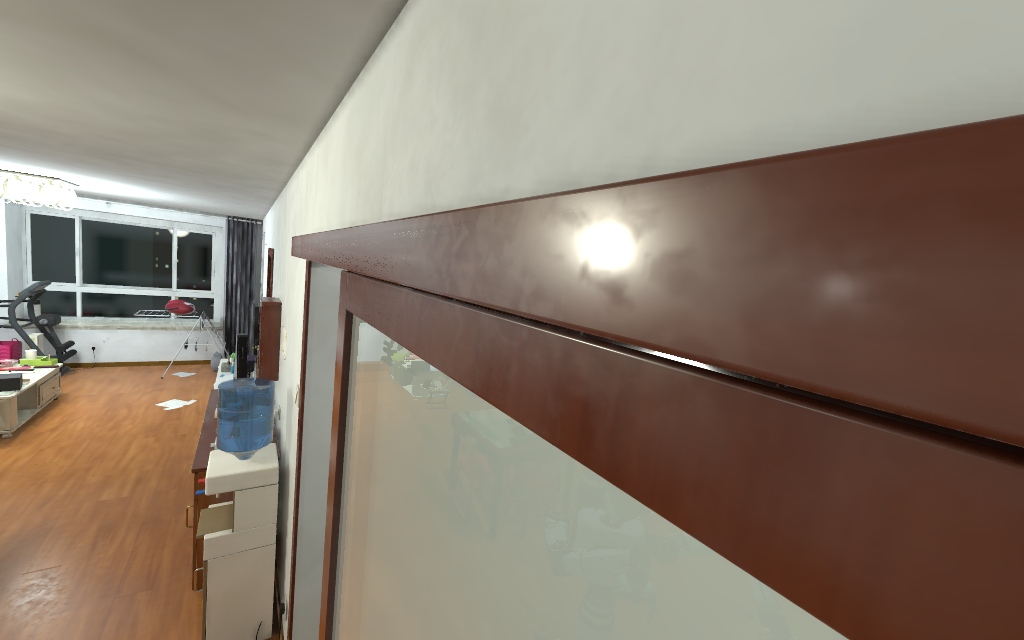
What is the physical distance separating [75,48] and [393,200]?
42.30 inches

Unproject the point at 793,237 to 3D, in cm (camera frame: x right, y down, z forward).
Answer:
(9.5, -2.8, 13.4)

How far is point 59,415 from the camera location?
4.459 meters

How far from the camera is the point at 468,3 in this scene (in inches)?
19.69

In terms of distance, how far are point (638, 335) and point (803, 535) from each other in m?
0.093

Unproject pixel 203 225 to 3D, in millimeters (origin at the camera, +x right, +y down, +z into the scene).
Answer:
(-5372, -1646, 6926)

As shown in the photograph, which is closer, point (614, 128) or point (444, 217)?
point (614, 128)

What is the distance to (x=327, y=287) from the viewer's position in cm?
168.3

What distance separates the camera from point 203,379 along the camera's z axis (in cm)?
611.6

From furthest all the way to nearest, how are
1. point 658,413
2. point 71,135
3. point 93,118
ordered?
1. point 71,135
2. point 93,118
3. point 658,413

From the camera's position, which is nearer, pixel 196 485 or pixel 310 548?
pixel 310 548

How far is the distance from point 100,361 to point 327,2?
8192 mm

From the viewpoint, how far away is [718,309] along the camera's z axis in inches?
6.08

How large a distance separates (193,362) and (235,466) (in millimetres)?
6207

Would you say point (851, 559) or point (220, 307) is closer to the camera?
point (851, 559)

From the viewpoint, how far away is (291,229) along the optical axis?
2.429 meters

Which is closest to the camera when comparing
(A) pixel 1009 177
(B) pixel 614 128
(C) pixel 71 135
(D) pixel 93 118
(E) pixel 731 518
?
(A) pixel 1009 177

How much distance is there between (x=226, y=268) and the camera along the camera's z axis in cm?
667.3

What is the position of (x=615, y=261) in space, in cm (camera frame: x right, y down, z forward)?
(5.2, -2.9, 19.8)

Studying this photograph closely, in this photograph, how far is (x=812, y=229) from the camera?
13.0 cm

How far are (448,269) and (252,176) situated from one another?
2.997 meters

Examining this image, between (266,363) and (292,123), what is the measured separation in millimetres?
2037

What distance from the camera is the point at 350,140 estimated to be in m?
1.068
